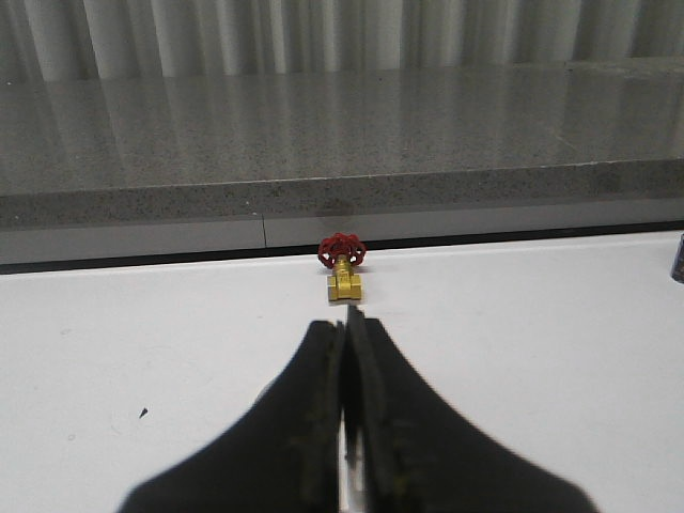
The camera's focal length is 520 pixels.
**The spot at pixel <114, 175> and the spot at pixel <76, 84>: which one is nearer to the camera? Answer in a sentence.**
Of the spot at pixel <114, 175> and the spot at pixel <76, 84>, nearest the camera position is the spot at pixel <114, 175>.

**The spot at pixel <476, 292> and the spot at pixel <511, 490>: which one is nearer to the camera? Answer in a sentence.**
Of the spot at pixel <476, 292> and the spot at pixel <511, 490>, nearest the camera position is the spot at pixel <511, 490>.

**The spot at pixel <212, 392> and the spot at pixel <422, 468>: which one is nearer to the camera? Answer in a sentence.**
Of the spot at pixel <212, 392> and the spot at pixel <422, 468>, nearest the camera position is the spot at pixel <422, 468>.

**Range to the spot at pixel <533, 204>? Answer in a sentence.**
From the viewpoint of this photo, the spot at pixel <533, 204> is 60.6 cm away.

